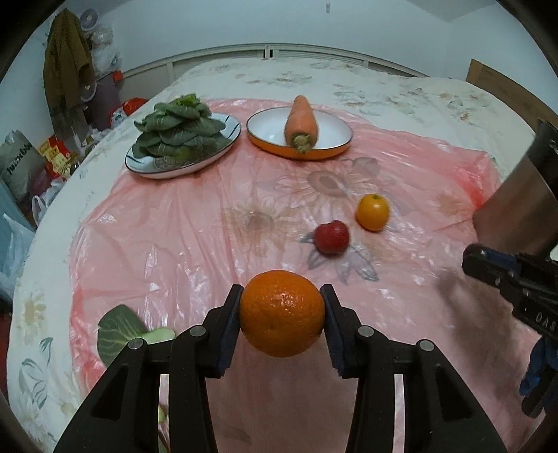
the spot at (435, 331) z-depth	14 centimetres
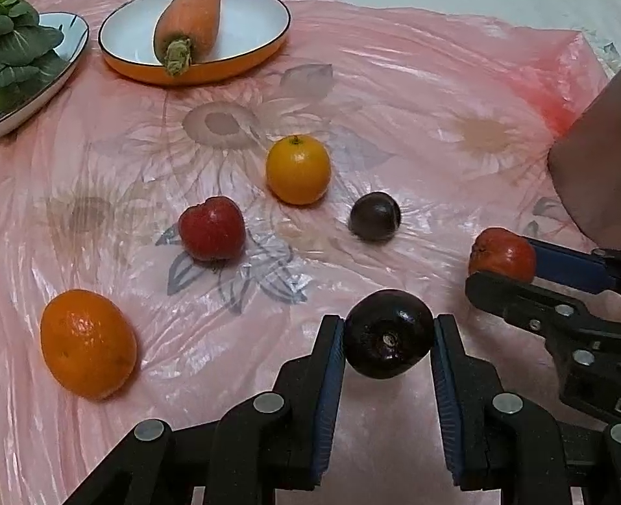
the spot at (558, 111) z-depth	31 centimetres
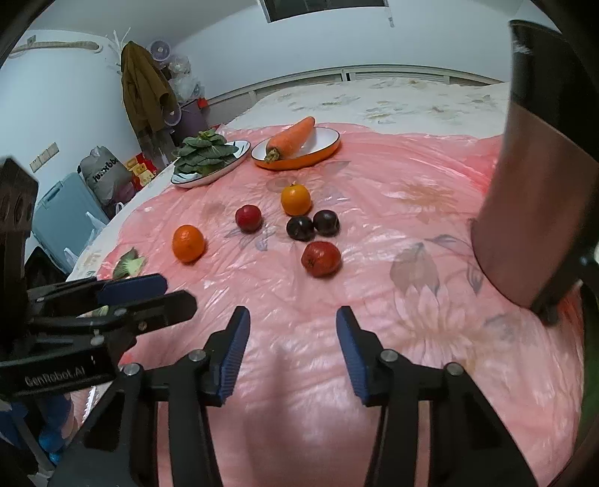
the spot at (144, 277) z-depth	15 centimetres
